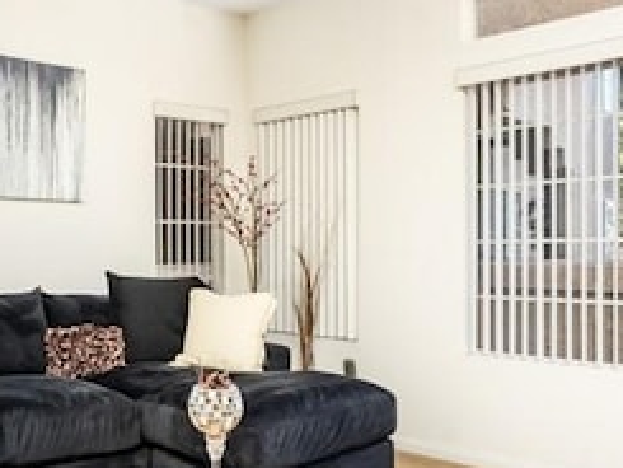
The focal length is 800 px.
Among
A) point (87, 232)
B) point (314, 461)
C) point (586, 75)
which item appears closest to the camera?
point (314, 461)

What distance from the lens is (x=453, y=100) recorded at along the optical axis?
177 inches

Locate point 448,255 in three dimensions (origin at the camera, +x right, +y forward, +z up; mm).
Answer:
(741, 4500, -124)

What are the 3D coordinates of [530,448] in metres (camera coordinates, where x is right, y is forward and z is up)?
(1.09, 4.13, -1.09)

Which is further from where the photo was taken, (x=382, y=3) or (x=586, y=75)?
(x=382, y=3)

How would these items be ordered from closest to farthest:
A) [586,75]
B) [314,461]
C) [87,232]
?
[314,461] → [586,75] → [87,232]

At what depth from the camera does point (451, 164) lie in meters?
4.50

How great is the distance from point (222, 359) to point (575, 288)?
1.78 m

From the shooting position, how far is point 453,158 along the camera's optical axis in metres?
4.49

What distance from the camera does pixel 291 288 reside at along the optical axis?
17.4 feet

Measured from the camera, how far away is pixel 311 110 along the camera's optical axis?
17.1ft

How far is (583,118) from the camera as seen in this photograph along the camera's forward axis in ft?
13.2

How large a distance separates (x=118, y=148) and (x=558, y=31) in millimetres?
2613

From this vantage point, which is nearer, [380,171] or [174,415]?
[174,415]

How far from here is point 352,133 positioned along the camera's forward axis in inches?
197

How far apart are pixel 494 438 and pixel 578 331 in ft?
2.36

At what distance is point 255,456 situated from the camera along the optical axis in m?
3.13

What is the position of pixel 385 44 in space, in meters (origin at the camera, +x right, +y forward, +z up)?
(0.42, 4.83, 1.11)

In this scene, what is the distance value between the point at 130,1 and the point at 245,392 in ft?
9.35

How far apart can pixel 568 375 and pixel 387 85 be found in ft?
6.31

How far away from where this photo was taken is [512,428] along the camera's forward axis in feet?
13.8

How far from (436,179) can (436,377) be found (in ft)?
3.62

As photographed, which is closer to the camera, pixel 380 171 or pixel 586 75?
pixel 586 75
